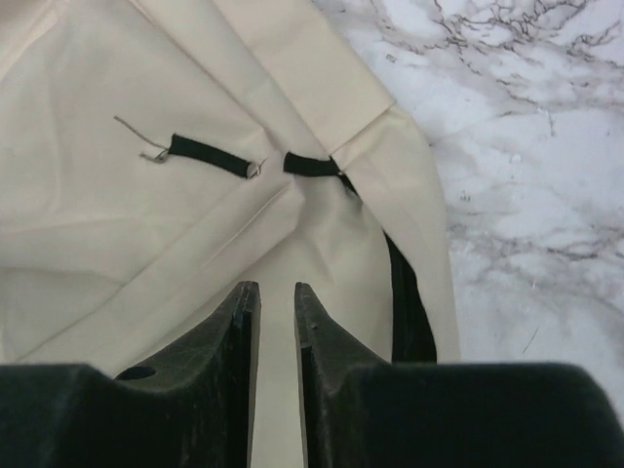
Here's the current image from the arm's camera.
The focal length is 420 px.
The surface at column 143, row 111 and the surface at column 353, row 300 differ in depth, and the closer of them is the surface at column 143, row 111.
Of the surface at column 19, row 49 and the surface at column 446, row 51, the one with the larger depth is the surface at column 446, row 51.
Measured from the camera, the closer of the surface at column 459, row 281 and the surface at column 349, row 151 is the surface at column 349, row 151.
